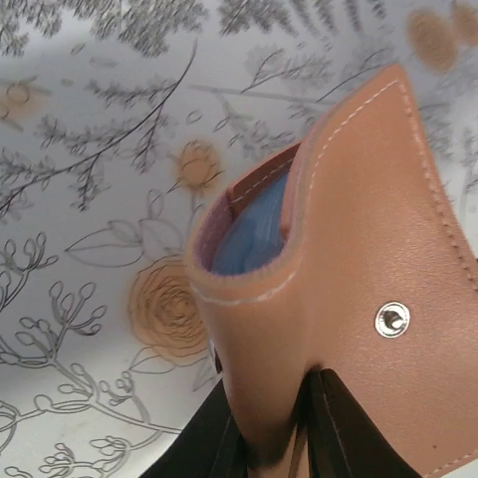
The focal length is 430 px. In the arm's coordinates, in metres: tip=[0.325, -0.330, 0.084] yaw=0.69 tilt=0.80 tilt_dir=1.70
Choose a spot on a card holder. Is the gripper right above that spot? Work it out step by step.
Card holder: at (366, 249)
Spot straight below the gripper: (282, 393)
Gap right in the picture ≈ 0.015 m
Gap up in the picture ≈ 0.031 m
Picture right, in the arm's axes = (cos(yaw), sin(yaw)) = (cos(0.69), sin(0.69)) = (0.771, 0.637)
Picture up, in the arm's axes = (-sin(yaw), cos(yaw)) = (-0.637, 0.771)
Move = gap right × picture right + gap up × picture up = 0.015 × (0.771, 0.637) + 0.031 × (-0.637, 0.771) = (-0.008, 0.033) m
Goal = tip + move = (0.325, -0.330) + (-0.008, 0.033) = (0.317, -0.297) m
Length of the move = √((-0.008)² + 0.033²) = 0.034 m
Lined up (within 0.02 m)? 0.034 ≥ 0.02, so no
